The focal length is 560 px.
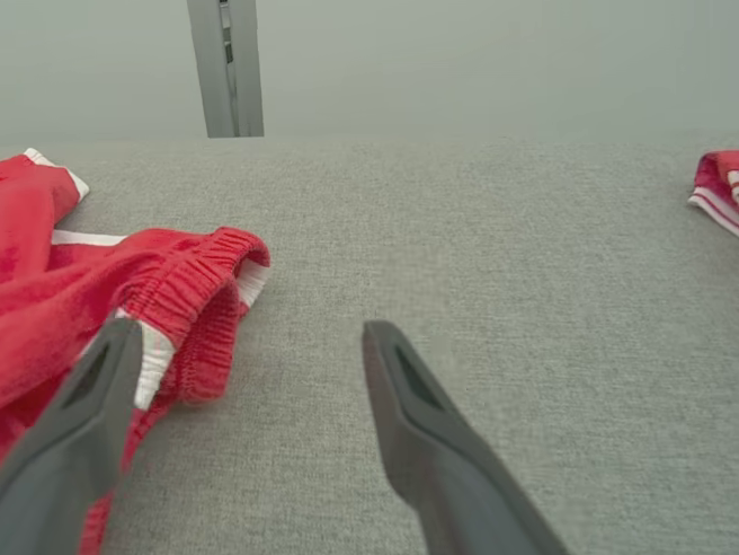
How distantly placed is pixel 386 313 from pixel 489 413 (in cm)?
6.0

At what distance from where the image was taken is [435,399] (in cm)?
9.1

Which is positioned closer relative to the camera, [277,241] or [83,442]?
[83,442]

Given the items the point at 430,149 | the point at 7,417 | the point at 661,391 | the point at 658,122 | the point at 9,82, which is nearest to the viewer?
the point at 7,417

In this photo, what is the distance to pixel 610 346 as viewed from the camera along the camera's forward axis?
243 mm

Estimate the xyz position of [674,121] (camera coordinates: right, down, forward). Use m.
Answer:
(0.349, -0.183, 0.750)

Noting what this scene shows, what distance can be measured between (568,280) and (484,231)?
48 millimetres

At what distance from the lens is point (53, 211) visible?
0.251 meters

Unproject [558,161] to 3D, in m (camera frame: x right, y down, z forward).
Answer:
(0.111, -0.070, 0.375)

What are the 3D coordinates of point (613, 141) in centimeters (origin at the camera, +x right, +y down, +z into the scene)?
(15.2, -8.7, 40.4)

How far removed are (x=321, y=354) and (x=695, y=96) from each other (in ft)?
2.242

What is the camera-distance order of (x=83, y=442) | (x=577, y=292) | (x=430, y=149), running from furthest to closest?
(x=430, y=149) → (x=577, y=292) → (x=83, y=442)

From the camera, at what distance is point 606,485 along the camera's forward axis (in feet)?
0.642

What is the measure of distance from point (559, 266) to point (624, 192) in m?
0.091

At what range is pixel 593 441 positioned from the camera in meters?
0.208

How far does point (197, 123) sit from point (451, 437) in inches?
27.50

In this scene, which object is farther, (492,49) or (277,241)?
(492,49)

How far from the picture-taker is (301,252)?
0.280 meters

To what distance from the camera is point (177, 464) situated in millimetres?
184

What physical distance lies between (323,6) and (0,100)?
43.9 cm

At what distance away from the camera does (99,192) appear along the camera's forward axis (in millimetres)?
326

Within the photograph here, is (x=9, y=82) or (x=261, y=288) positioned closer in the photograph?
(x=261, y=288)

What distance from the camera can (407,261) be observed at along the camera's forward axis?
0.913ft
